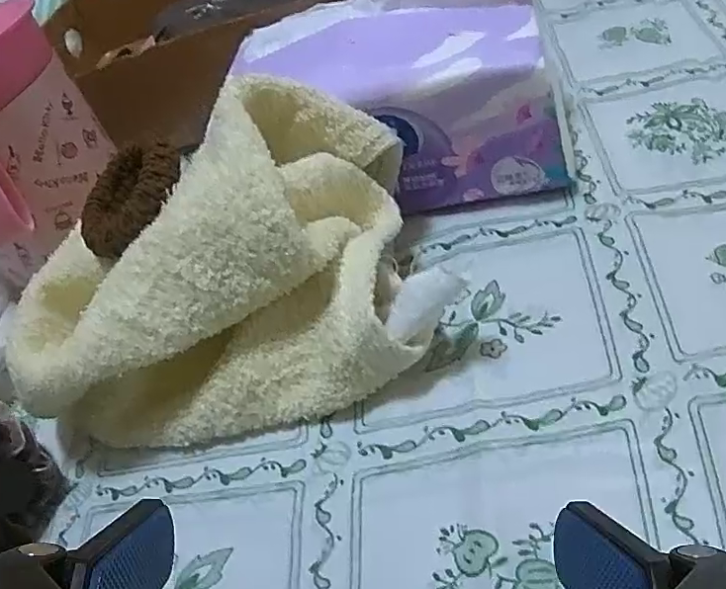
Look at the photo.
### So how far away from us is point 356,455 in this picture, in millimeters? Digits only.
223

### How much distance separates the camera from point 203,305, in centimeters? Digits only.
22

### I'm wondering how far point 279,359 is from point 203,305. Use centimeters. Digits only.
3

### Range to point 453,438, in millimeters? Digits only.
215

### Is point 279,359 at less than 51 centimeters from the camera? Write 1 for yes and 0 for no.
1

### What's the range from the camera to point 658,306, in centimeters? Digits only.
22

